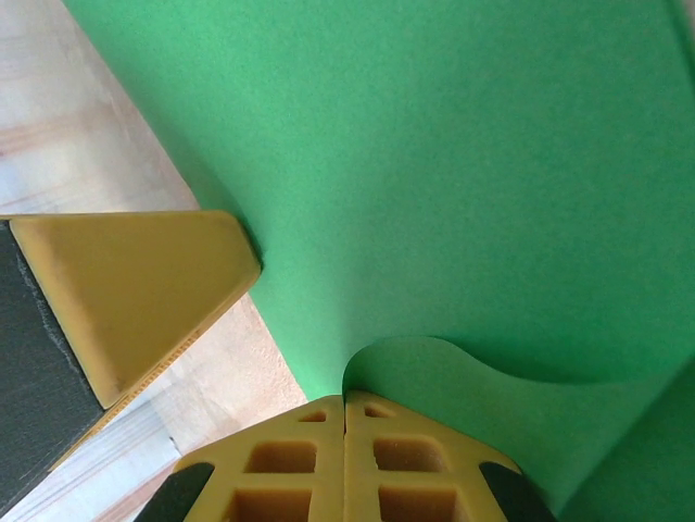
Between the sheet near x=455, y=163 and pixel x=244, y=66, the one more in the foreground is the sheet near x=455, y=163.
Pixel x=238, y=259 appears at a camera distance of 92 millimeters.
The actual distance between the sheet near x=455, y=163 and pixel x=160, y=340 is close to 61 millimeters.
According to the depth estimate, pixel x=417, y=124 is 49 millimeters from the camera.
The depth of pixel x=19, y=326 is 71 millimeters.
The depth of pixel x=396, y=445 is 72 millimeters.
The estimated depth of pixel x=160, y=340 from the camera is 78 millimeters.
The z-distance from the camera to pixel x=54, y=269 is 70 millimeters.
